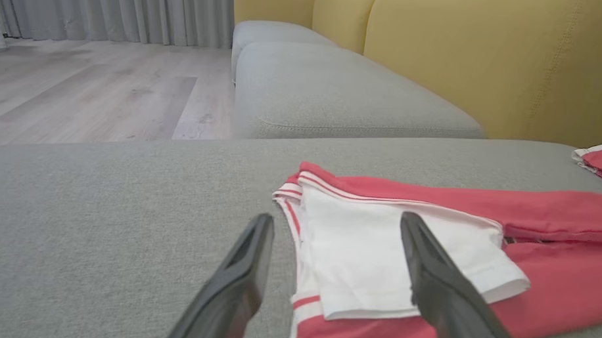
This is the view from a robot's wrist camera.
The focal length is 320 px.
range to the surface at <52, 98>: 1693 mm
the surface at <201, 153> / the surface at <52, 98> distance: 1749 mm
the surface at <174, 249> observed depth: 224 mm
